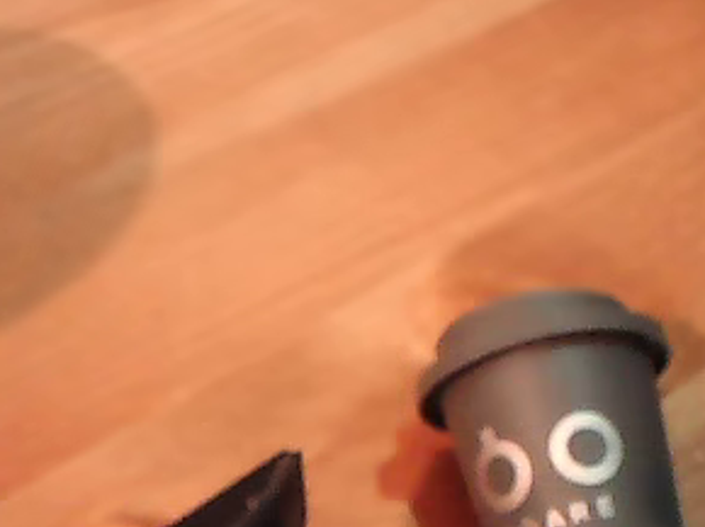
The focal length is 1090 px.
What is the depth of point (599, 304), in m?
0.146
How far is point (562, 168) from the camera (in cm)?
21.1
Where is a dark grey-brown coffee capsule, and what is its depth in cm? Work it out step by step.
Pixel: (560, 484)
Endpoints: (477, 517), (668, 438)
Span in pixels = sqrt((668 - 477)**2 + (517 - 438)**2) = 207 px
Real span ~ 2.7 cm
Distance = focal length * real span / span in pixels = 1090 * 2.7 / 207 = 14.2 cm
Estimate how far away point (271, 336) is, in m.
0.181
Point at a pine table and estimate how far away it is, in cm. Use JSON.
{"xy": [426, 13], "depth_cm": 24.2}
